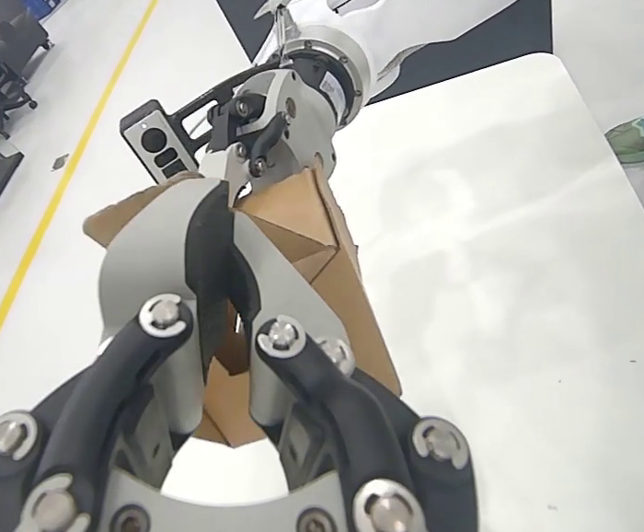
- Now find how far the point at (300, 341) is from the point at (0, 283). In millimetres, please.
- 2426 mm
- Tell me the distance from the viewpoint to the point at (252, 499). In millimetres, please.
- 429 mm
- Camera distance of the point at (617, 22)? In millimetres, please.
- 1478 mm
- From this vantage point, how far off is the point at (0, 283)? In millimetres, please.
- 1926 mm
